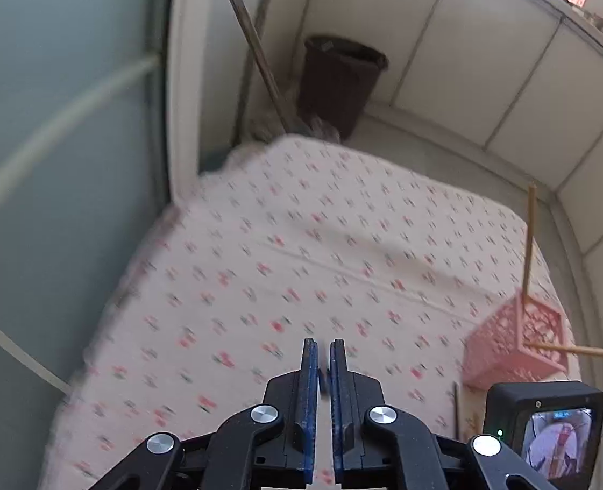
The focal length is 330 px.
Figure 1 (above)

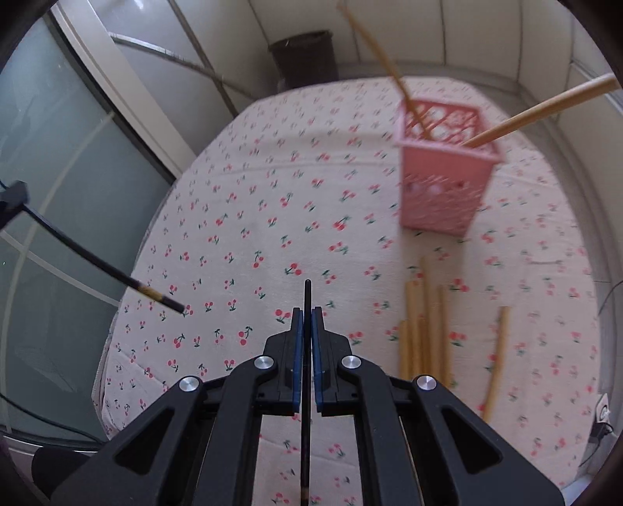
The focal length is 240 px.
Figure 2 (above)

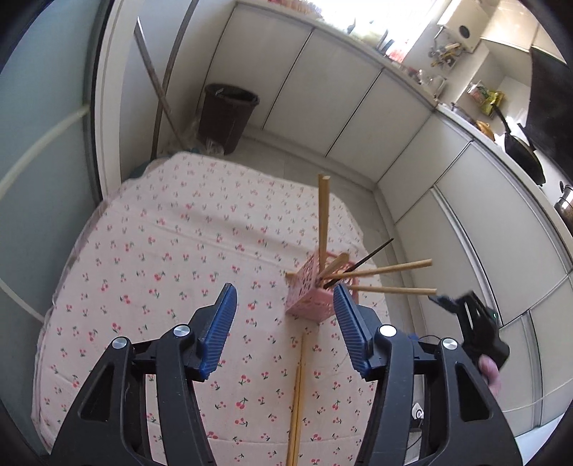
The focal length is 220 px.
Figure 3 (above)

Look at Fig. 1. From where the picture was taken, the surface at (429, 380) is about 30.9 cm away.
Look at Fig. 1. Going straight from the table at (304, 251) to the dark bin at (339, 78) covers 65.9 cm.
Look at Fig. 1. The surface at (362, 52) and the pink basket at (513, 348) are 101.6 cm apart.
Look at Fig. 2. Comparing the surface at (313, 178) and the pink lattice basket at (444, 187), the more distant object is the surface at (313, 178).
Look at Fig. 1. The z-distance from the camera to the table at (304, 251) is 38.4 cm.
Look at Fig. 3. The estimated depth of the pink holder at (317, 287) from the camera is 27.9 cm.
